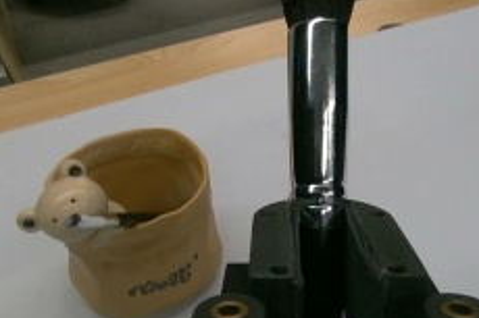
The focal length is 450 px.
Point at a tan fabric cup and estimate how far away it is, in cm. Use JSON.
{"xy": [144, 246], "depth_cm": 20.3}
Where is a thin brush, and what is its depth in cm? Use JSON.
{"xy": [128, 217], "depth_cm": 19.9}
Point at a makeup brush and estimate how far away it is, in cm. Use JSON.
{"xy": [317, 111], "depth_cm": 8.5}
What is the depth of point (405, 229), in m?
0.292
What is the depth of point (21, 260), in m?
0.274
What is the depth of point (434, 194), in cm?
31.1
